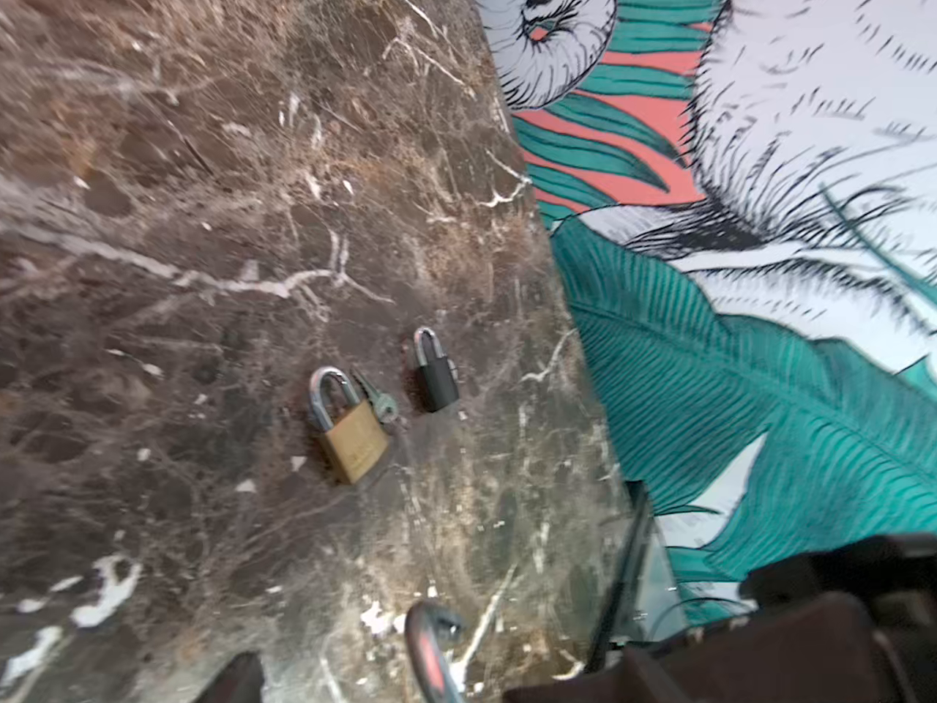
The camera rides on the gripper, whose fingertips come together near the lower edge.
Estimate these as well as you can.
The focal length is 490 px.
how much further does the gripper need to advance to be level with the brass padlock at (x=350, y=441)
Report lengths in cm. Just the number.
14.3
Left or right of the gripper: the small silver key?
left
With 11 cm more along my pointing direction, would I still be short of the small silver key? Yes or no?
Yes.
How far in front of the end effector tip, along its axis, is the small black padlock at (x=435, y=381)? Report lengths in cm. Just the number.
21.9
How far to the left or right of where the gripper is pointing is the small black padlock at (x=435, y=381)? Report lengths in cm. Just the number. Use signs: + is right.
0.5
